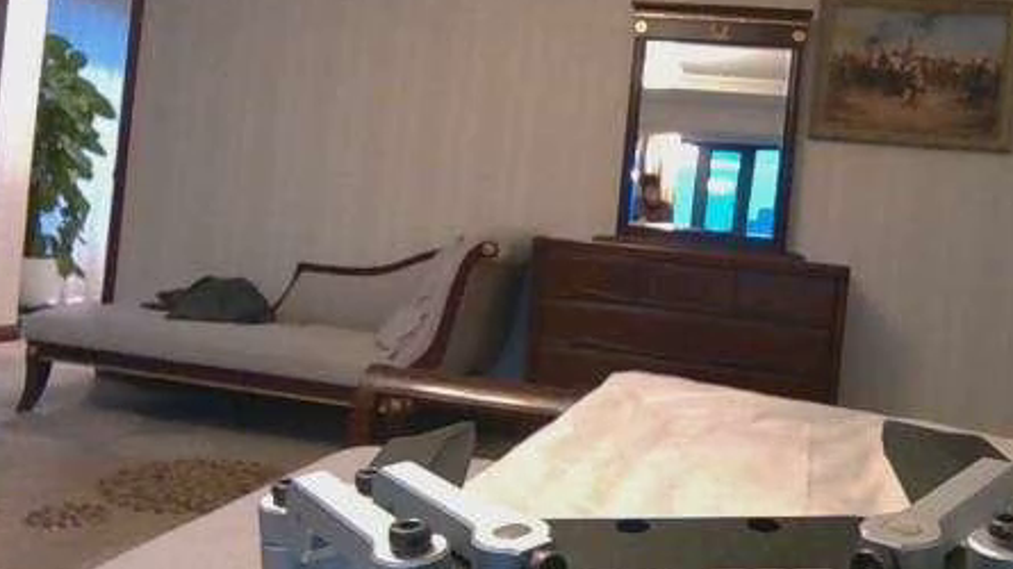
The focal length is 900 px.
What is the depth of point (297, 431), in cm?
346.5
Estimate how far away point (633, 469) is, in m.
1.124
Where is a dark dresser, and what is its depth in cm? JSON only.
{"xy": [736, 319], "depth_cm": 317.8}
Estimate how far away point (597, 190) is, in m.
3.772
